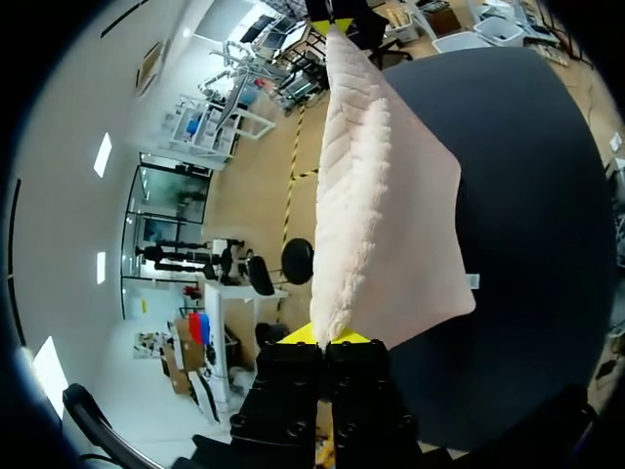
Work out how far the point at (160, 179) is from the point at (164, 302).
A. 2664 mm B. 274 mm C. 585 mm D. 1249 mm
A. 2664 mm
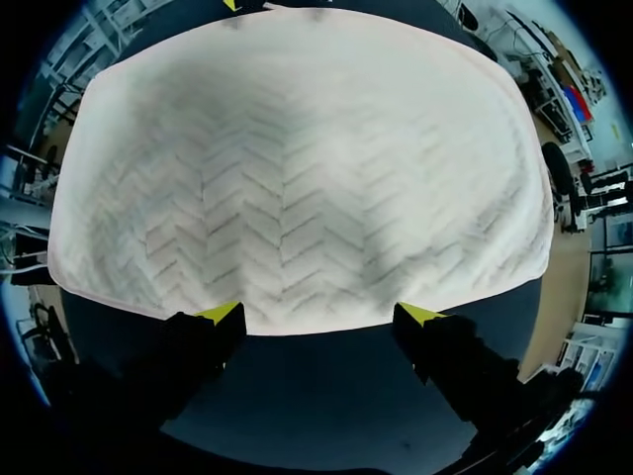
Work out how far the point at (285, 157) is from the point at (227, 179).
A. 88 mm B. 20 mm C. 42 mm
C. 42 mm
